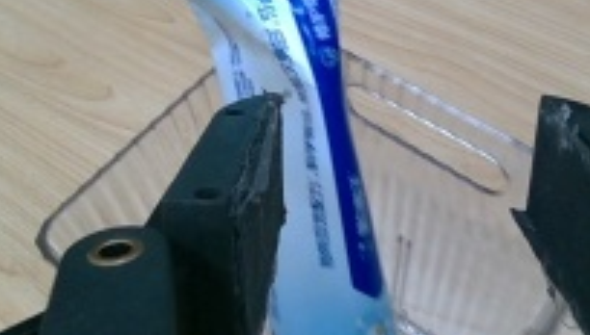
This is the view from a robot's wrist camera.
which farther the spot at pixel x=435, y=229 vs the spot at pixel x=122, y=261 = spot at pixel x=435, y=229
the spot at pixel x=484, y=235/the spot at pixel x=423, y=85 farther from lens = spot at pixel x=423, y=85
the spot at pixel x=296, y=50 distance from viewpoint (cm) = 14.0
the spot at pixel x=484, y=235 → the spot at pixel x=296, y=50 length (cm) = 8.3
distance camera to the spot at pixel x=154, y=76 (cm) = 34.3
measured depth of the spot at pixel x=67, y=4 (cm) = 38.9
